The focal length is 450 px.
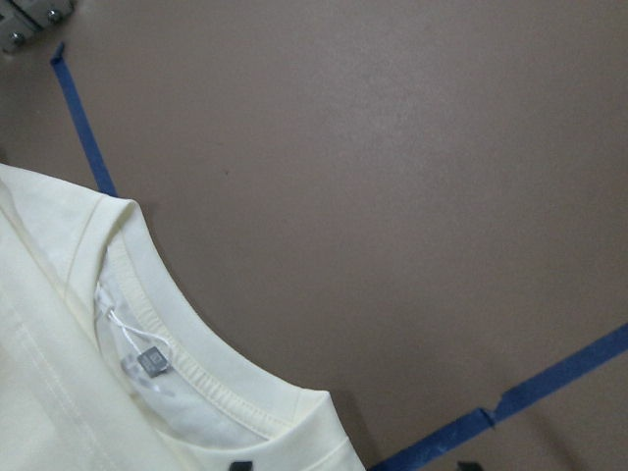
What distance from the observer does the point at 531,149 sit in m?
0.243

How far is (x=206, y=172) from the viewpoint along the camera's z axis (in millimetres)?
280

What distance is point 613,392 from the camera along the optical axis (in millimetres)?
203

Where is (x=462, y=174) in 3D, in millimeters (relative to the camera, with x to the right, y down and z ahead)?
(80, -33, 247)

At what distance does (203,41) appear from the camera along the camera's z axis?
0.311 m

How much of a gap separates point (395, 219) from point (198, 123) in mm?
142

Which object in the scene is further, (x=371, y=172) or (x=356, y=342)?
(x=371, y=172)

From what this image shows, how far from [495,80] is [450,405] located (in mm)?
178

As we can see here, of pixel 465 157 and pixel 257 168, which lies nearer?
pixel 465 157

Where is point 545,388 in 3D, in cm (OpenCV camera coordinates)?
(10.6, 7.1, 20.9)

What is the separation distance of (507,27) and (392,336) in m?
0.192

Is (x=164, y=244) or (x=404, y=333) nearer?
(x=404, y=333)

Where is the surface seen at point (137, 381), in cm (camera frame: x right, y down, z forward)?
(-9.8, 8.1, 24.9)

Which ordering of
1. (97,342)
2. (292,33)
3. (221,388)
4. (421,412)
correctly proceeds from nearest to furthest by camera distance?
(421,412) → (221,388) → (97,342) → (292,33)

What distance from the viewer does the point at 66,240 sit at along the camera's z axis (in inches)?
11.28

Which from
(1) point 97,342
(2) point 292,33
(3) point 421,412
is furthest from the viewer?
(2) point 292,33

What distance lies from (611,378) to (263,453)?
0.548 feet

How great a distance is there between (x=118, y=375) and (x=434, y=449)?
6.76 inches

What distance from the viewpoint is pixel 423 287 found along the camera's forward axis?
9.20 inches

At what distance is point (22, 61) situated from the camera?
0.342 meters

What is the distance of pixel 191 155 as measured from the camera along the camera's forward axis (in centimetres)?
28.6

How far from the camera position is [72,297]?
274 millimetres

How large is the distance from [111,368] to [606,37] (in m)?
0.334
